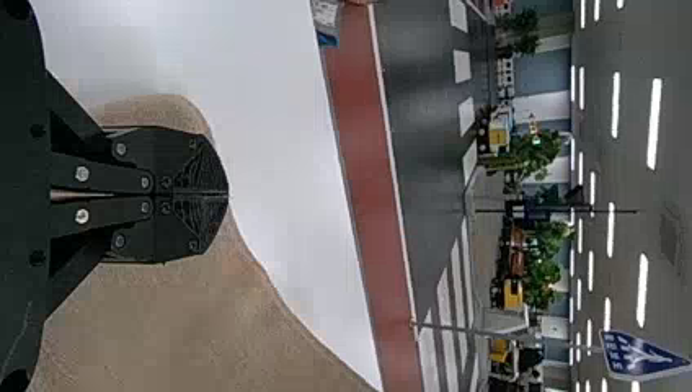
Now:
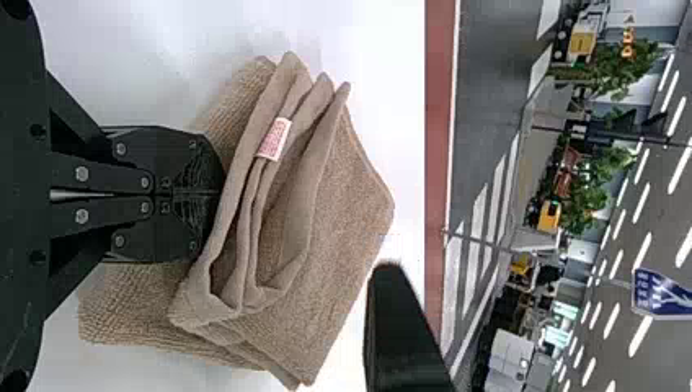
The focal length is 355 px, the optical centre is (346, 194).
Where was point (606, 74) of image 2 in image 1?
[525, 159]
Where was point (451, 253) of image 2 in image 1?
[424, 347]
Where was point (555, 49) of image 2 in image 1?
[479, 144]
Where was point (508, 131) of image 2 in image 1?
[455, 216]
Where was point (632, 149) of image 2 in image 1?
[567, 221]
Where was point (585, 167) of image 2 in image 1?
[533, 243]
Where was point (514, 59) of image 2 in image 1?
[445, 155]
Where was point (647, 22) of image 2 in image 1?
[545, 116]
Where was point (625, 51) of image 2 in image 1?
[535, 140]
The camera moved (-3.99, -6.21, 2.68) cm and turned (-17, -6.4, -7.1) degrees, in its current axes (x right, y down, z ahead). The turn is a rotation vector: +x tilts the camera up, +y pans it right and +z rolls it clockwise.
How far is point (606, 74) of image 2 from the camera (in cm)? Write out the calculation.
In image 1: (525, 159)
Lens distortion: small
With the camera's turn undone = (525, 159) rotated by (17, 6.4, 7.1) degrees = (604, 69)
Shift in y = 69 − 74 = -5 px, too small to triangulate
Depth by eye ≈ 708.6 cm
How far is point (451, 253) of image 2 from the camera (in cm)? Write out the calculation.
In image 1: (424, 347)
Lens distortion: small
With the camera's turn undone = (424, 347) rotated by (17, 6.4, 7.1) degrees = (446, 246)
Shift in y = 246 − 253 = -7 px, too small to triangulate
Depth by eye ≈ 403.1 cm
